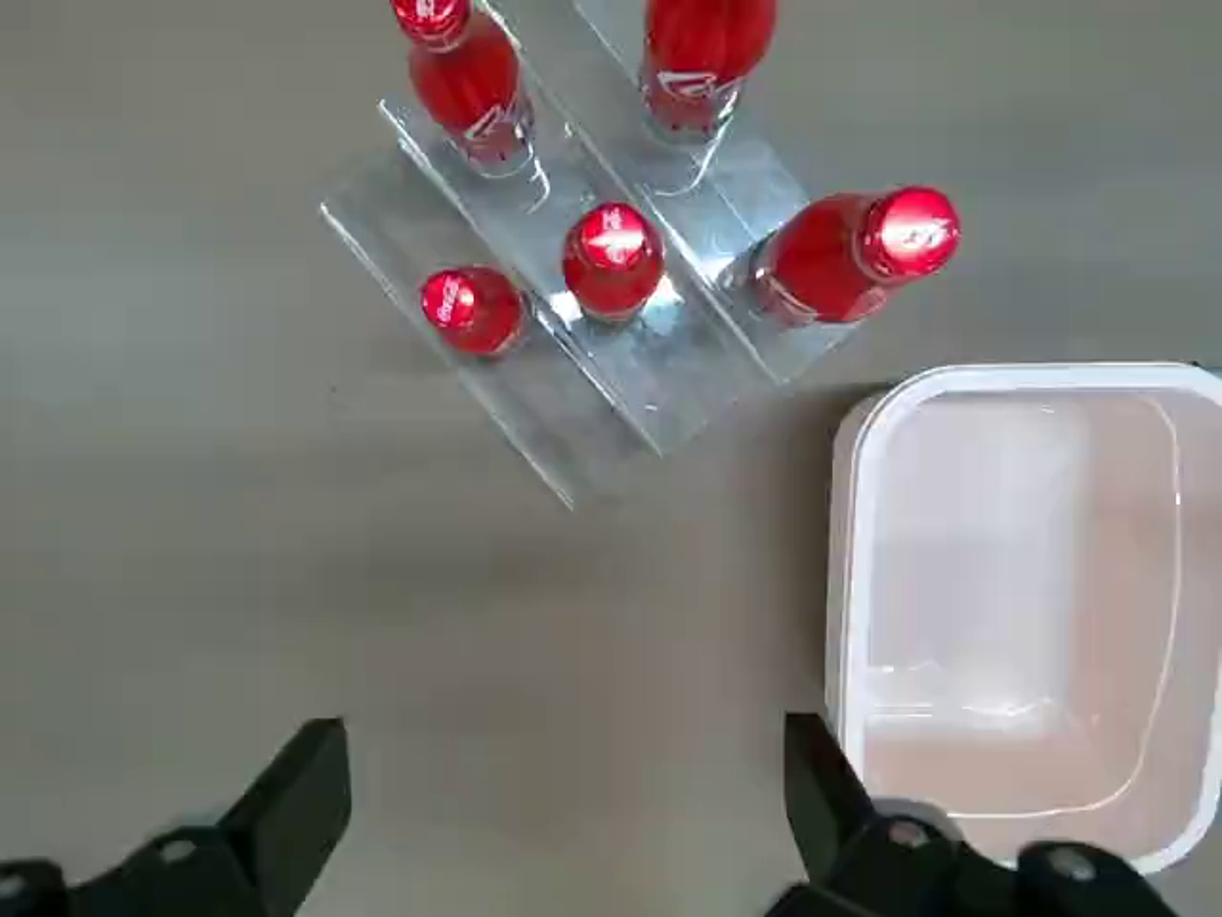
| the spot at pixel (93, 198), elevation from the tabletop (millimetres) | 0 |
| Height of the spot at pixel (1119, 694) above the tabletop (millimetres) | 64 |
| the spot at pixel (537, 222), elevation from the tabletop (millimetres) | 28 |
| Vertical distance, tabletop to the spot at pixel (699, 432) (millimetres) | 15 |
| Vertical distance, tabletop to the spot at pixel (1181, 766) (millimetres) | 120 |
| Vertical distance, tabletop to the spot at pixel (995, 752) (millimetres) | 27 |
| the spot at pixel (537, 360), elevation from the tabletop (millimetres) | 0 |
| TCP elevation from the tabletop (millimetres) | 417 |
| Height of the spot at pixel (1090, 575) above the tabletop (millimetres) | 21 |
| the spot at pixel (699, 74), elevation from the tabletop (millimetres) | 250 |
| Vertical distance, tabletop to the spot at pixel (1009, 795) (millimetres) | 71 |
